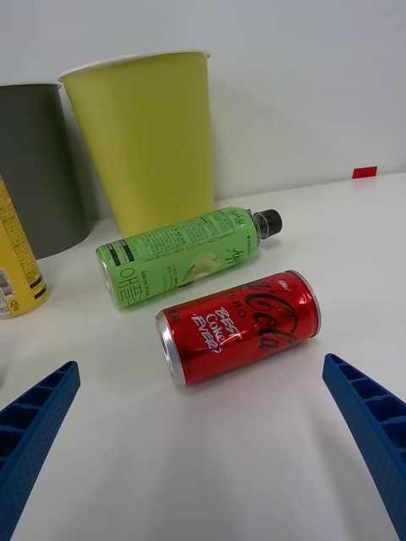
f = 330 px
<question>Suppose you stand behind the camera facing the same way. Which shoulder, left or right, is the green bottle at pixel (134, 269) closer to?</question>
<answer>left</answer>
<question>Which direction word would guide someone correctly about where the yellow-labelled bottle at pixel (21, 284) is relative to the green bottle at pixel (134, 269), right or left?</question>
<answer>left</answer>
